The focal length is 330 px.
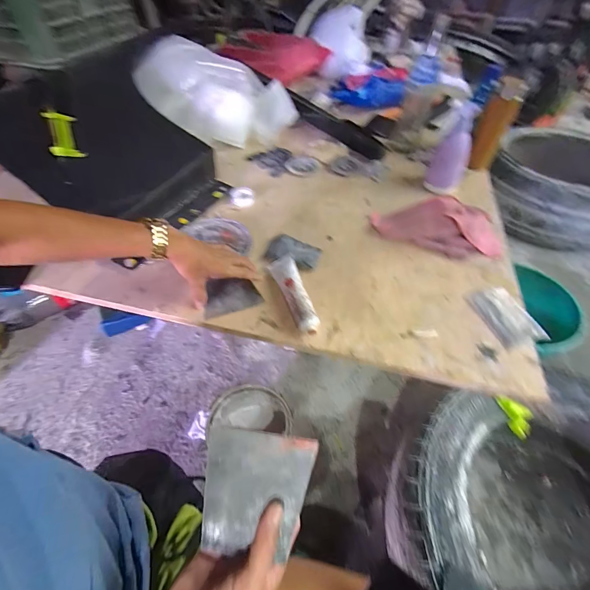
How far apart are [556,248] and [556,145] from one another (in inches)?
20.78

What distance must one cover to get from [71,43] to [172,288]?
1.153 metres

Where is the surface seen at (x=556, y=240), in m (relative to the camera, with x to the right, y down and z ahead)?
(1.008, -0.211, 1.263)

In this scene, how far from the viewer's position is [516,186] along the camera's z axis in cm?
124.3

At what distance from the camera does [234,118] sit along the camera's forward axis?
0.938 meters

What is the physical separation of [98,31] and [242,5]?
4.645 ft

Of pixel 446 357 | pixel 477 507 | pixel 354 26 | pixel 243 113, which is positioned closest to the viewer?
pixel 446 357

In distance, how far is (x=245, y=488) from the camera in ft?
0.998

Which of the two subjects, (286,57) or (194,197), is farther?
(286,57)

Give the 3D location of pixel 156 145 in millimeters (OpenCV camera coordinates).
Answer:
(-319, -345, 758)

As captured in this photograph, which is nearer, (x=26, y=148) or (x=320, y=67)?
(x=26, y=148)

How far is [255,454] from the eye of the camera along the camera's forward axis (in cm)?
31.3

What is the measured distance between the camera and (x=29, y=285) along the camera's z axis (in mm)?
583

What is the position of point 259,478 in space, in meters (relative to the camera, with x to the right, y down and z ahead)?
(-0.033, 0.171, 0.306)

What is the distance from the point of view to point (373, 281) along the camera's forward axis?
0.621 m

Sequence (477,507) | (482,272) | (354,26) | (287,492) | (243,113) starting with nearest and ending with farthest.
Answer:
(287,492) < (482,272) < (477,507) < (243,113) < (354,26)

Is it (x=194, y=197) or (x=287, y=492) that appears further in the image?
(x=194, y=197)

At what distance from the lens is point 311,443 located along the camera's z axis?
1.031 feet

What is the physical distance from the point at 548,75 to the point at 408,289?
2.136m

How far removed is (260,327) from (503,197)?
1.205 m

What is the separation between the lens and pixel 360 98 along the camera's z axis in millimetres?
1093

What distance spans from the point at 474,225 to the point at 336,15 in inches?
43.06

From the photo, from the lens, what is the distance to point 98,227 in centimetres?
40.4
